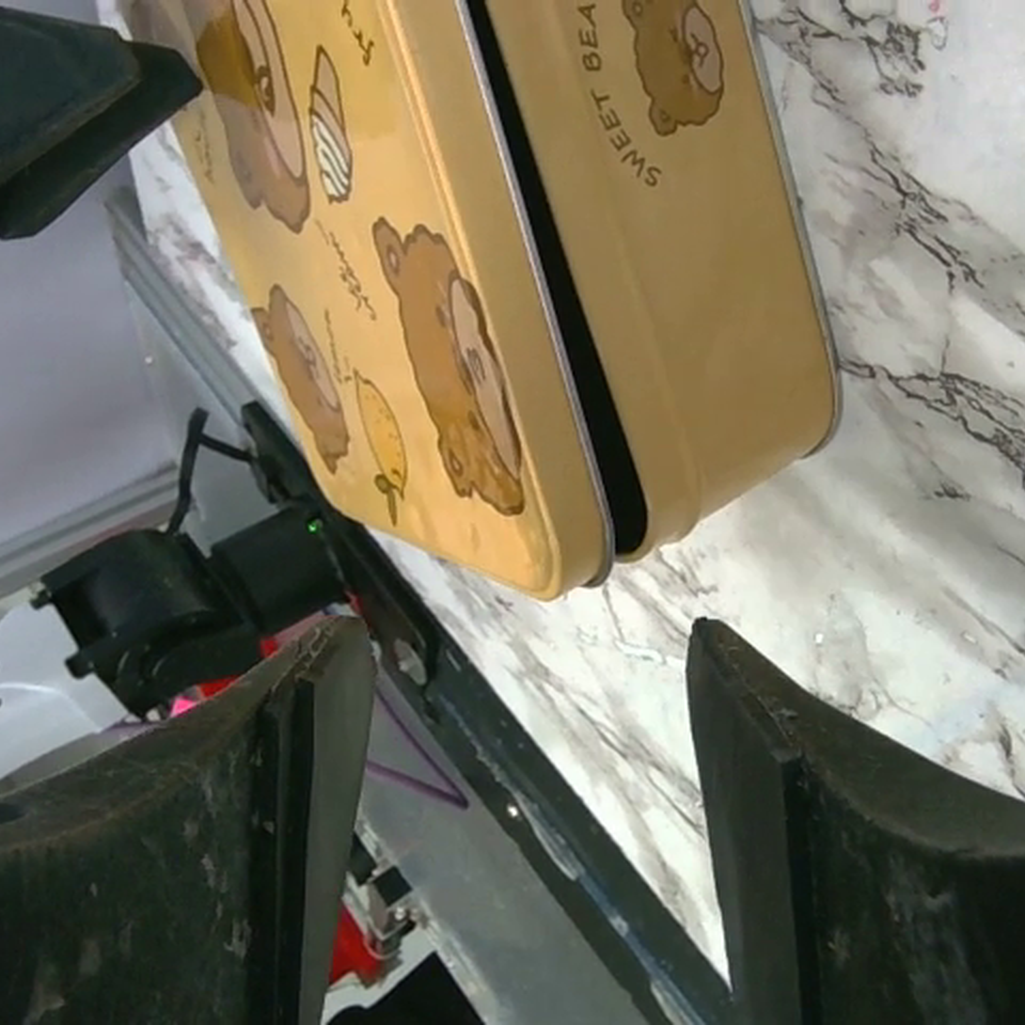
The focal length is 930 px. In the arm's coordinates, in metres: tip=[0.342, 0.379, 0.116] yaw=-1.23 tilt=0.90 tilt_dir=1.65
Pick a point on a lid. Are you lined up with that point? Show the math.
Lid: at (338, 139)
Spot straight below the gripper: (893, 420)
Offset right in the image ≈ -0.097 m
Offset up in the image ≈ 0.050 m
Image right, in the arm's axes = (cos(yaw), sin(yaw)) = (cos(-1.23), sin(-1.23)) = (0.334, -0.942)
Image up, in the arm's axes = (-sin(yaw), cos(yaw)) = (0.942, 0.334)
Move = offset right × image right + offset up × image up = -0.097 × (0.334, -0.942) + 0.050 × (0.942, 0.334) = (0.015, 0.108) m
Goal = tip + move = (0.342, 0.379) + (0.015, 0.108) = (0.357, 0.487) m
Length of the move = √(0.015² + 0.108²) = 0.109 m
Lined up (within 0.02 m)? 0.109 ≥ 0.02, so no
